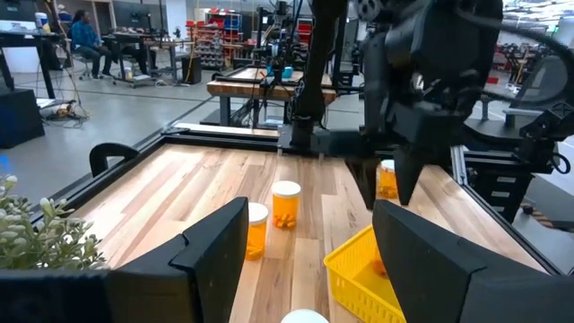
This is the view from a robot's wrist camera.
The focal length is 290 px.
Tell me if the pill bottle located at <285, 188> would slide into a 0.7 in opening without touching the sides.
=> no
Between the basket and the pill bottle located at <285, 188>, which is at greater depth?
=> the pill bottle
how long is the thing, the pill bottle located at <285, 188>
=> 2.9 in
